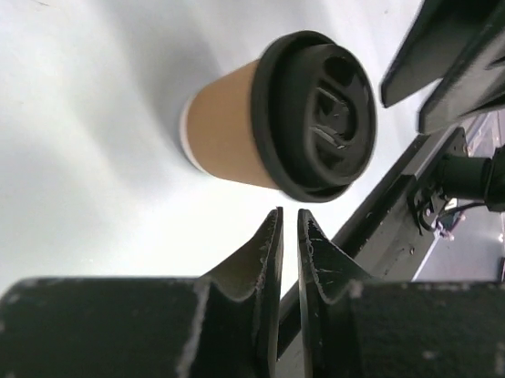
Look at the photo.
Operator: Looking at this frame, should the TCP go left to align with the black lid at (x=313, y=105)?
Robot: no
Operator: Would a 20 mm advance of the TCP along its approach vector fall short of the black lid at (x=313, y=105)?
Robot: yes
